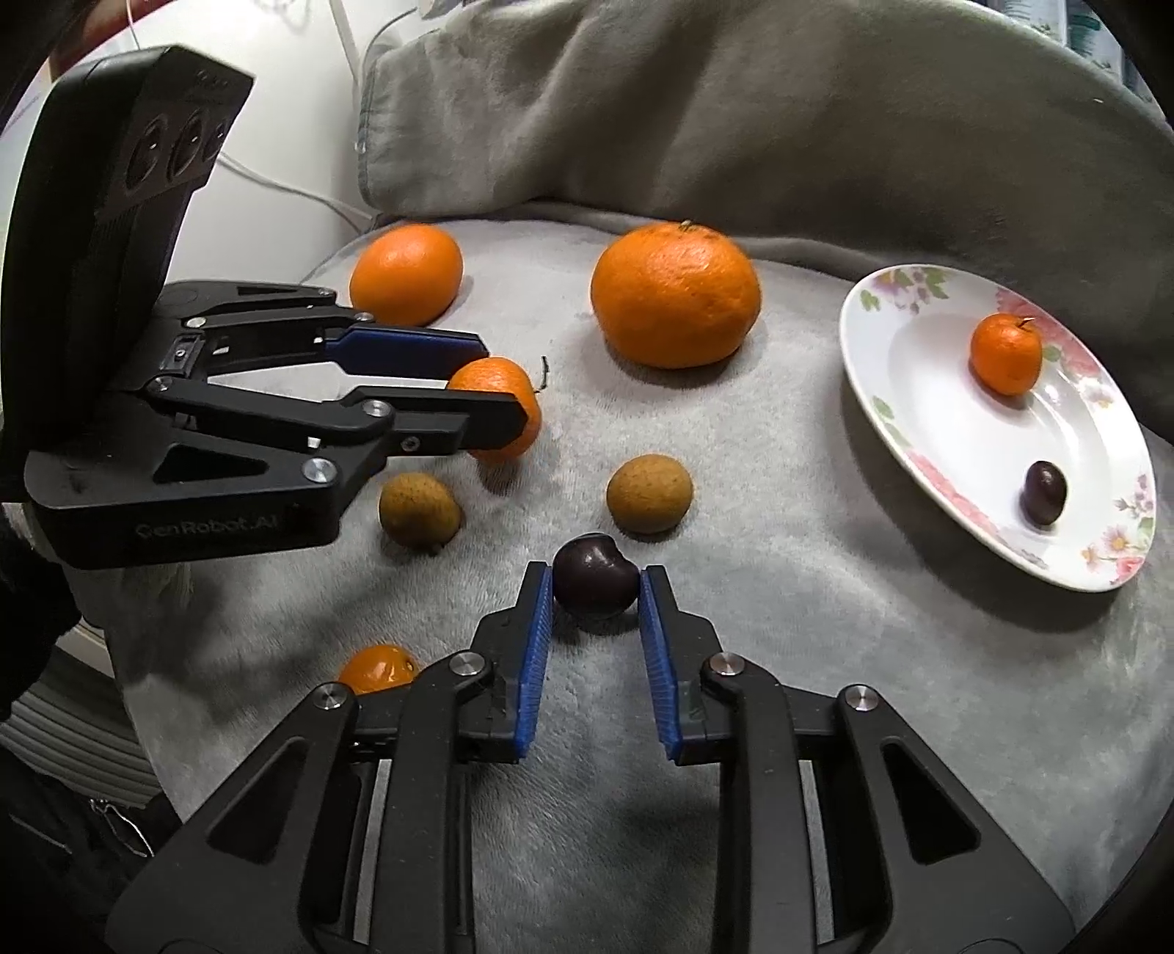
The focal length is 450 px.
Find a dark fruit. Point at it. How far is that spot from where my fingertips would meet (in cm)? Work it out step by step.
Where the fingertips would meet: at (593, 588), depth ≈ 12.9 cm
Dark fruit: at (596, 581), depth ≈ 11.3 cm
Ahead = object depth - fingertip depth = 11.3 - 12.9 = -1.6 cm
Right of the fingertips ≈ 0.1 cm
Down from the fingertips ≈ -0.6 cm
Total distance = sqrt(ahead^2 + right^2 + down^2) = sqrt((-1.6)^2 + 0.1^2 + (-0.6)^2) = 1.7 cm
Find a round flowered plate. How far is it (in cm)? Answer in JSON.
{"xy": [963, 442], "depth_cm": 13.7}
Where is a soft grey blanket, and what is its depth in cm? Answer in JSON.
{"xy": [850, 137], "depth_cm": 15.8}
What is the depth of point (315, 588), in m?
0.147
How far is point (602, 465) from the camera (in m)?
0.164
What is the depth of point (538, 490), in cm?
16.2
